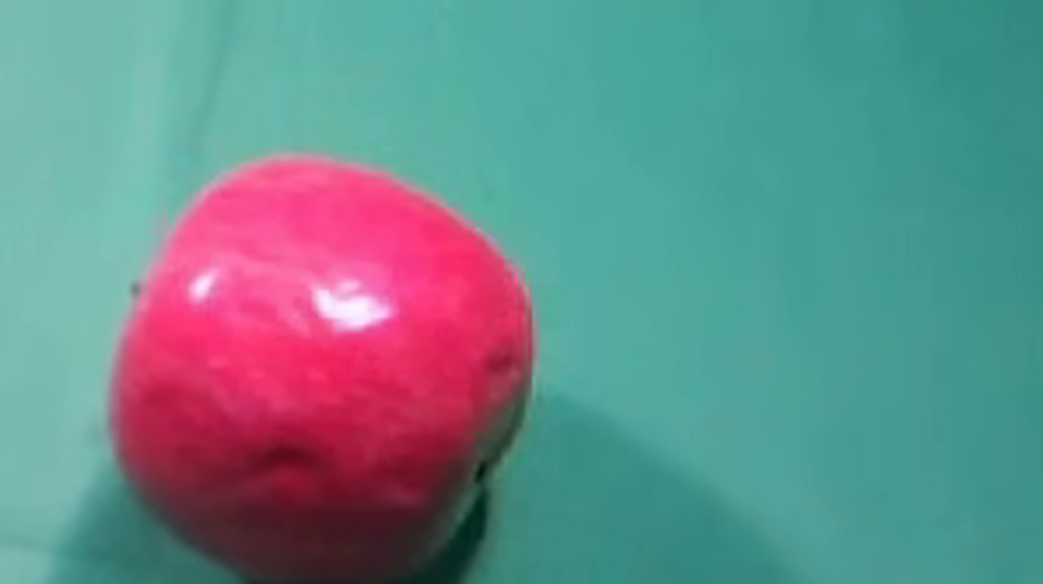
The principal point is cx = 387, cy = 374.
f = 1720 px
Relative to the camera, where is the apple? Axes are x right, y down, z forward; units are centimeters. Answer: [-1.0, -0.4, 29.5]
